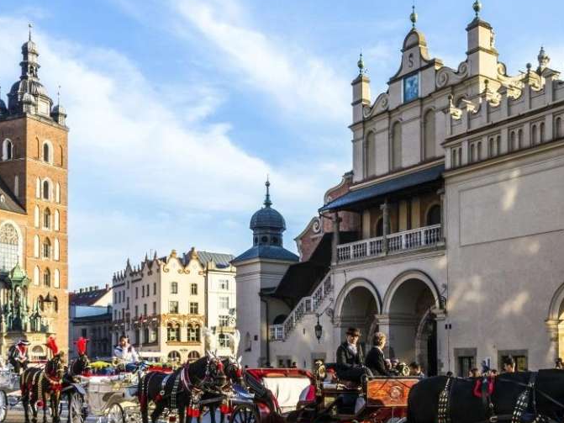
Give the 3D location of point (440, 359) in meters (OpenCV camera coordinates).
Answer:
(6.07, 5.65, 37.31)

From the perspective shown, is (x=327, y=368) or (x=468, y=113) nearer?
(x=327, y=368)

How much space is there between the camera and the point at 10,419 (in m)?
27.6

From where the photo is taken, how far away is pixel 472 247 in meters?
35.9

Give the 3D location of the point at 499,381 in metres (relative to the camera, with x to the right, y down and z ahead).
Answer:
(2.60, 2.02, 11.63)

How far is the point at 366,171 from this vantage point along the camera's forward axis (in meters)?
45.1

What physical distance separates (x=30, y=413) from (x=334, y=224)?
17.9m

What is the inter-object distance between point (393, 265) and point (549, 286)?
8315 mm

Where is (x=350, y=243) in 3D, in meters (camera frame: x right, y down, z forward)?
(2.98, 1.40, 42.76)

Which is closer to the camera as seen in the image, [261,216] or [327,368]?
[327,368]

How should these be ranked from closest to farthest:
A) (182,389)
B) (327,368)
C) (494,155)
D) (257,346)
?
(327,368) → (182,389) → (494,155) → (257,346)

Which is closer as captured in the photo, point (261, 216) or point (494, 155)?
point (494, 155)

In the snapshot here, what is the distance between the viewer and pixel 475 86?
38.5m

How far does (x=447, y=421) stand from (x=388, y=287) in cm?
2768

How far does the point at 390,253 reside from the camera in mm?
39769

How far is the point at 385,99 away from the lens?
43971 mm

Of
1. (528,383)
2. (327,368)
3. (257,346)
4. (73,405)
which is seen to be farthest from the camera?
(257,346)

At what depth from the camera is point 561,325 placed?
1272 inches

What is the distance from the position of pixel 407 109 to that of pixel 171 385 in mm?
26481

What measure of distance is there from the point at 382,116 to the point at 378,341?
30741 millimetres

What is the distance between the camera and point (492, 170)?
35.5 metres

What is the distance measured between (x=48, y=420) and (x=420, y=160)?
68.0ft

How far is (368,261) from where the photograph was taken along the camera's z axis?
41.1 meters
